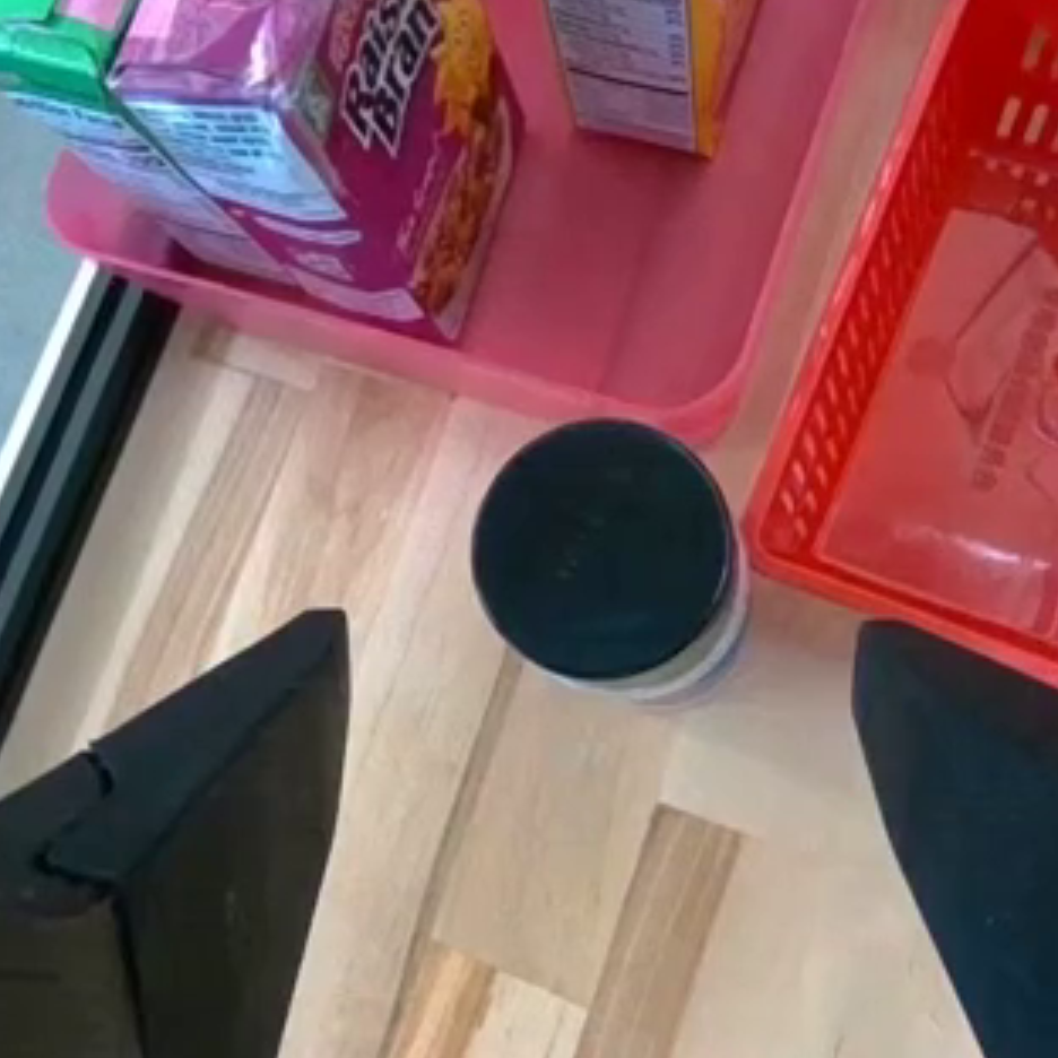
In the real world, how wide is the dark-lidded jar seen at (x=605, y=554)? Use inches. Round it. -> Something like 2 inches.
